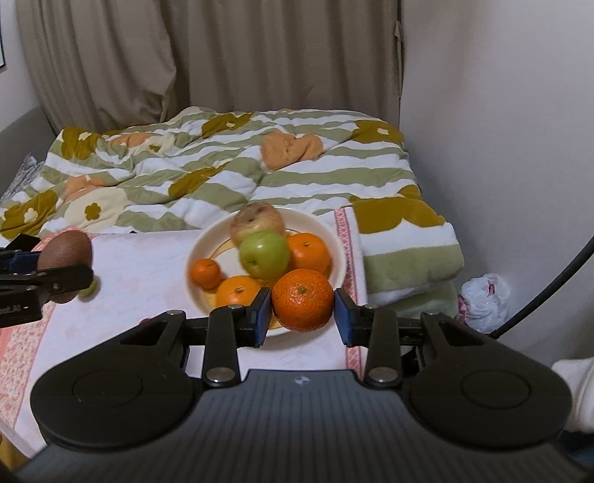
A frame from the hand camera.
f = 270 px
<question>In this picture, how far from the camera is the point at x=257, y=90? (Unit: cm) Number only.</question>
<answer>130.4</answer>
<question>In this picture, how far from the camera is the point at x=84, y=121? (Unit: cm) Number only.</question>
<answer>120.7</answer>
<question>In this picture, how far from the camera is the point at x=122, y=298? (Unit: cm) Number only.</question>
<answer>32.2</answer>
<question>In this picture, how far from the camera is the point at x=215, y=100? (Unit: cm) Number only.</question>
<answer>132.6</answer>
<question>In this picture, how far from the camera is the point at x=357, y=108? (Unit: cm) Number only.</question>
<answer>137.9</answer>
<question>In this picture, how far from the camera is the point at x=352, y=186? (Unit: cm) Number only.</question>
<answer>77.1</answer>
